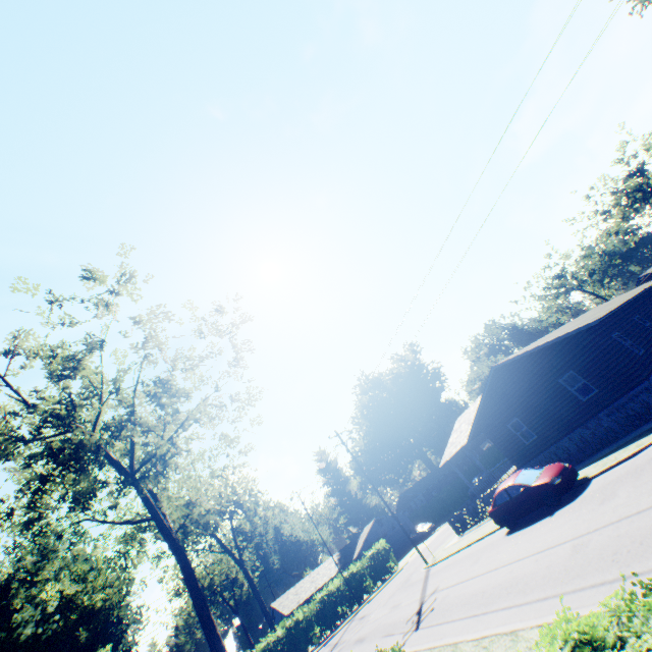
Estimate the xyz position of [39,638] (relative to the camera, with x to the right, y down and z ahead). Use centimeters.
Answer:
(-3436, 3741, 3906)

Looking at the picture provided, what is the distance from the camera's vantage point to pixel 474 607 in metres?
11.0

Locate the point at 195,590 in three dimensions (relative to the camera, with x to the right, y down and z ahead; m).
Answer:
(-6.42, 12.96, 15.98)

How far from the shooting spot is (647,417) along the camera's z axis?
1453 cm

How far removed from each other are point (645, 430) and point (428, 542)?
29751 mm

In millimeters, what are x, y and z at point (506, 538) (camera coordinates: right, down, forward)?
(8489, 9972, 15305)

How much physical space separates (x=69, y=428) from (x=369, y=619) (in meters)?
22.7

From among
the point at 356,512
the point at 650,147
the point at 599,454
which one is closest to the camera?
the point at 599,454

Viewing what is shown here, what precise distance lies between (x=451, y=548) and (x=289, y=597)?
35236 mm

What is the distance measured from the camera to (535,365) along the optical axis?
20359 mm

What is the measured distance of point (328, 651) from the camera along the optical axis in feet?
76.7

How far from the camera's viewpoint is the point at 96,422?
56.1 ft

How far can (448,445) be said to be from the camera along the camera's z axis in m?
29.0

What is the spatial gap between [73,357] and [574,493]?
23.1m

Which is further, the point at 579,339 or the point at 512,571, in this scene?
the point at 579,339

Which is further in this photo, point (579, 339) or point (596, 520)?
point (579, 339)

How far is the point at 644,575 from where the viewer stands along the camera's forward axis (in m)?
6.32

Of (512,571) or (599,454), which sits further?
(599,454)

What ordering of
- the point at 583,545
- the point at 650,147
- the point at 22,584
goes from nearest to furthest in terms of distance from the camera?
the point at 583,545 → the point at 22,584 → the point at 650,147

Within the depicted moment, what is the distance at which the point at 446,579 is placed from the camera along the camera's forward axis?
16844 mm

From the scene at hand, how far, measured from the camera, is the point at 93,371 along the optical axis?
53.2 ft

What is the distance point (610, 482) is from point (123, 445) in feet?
78.5

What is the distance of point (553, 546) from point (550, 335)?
649 inches
